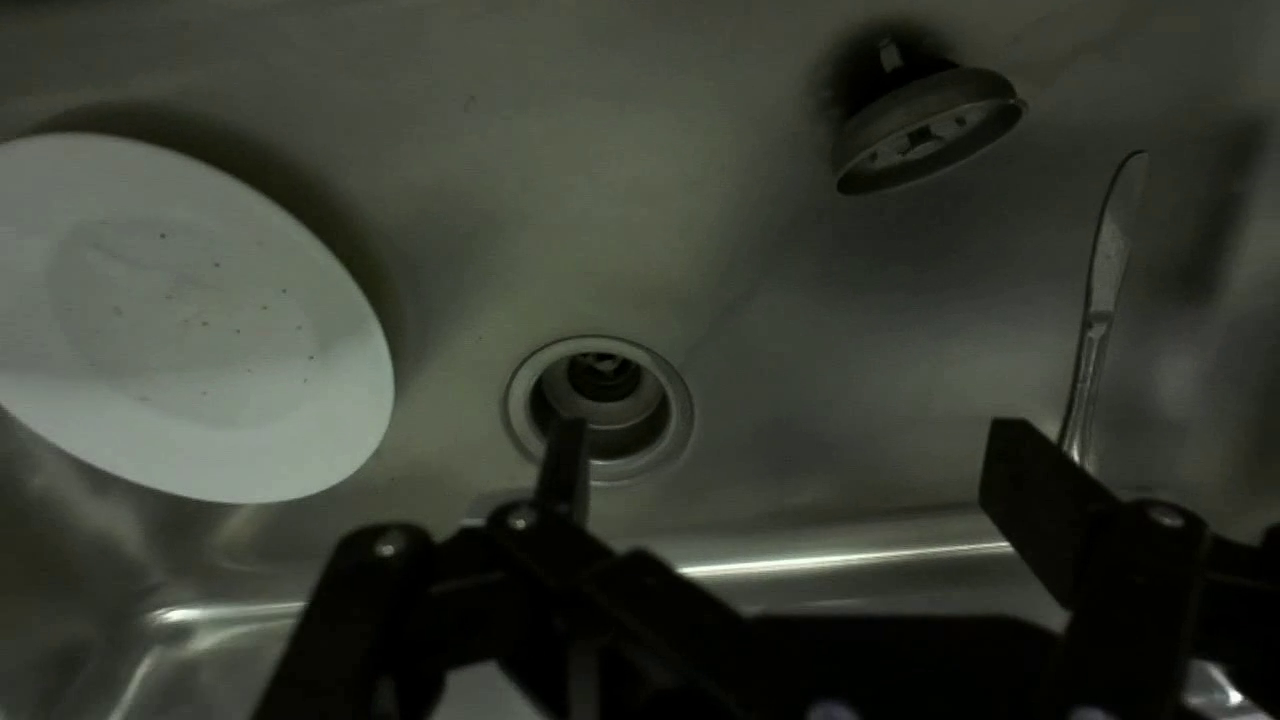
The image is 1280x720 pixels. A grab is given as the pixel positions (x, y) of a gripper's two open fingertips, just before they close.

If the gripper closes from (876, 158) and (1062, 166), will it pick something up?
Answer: No

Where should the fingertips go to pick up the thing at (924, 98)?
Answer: [[834, 89], [1011, 154]]

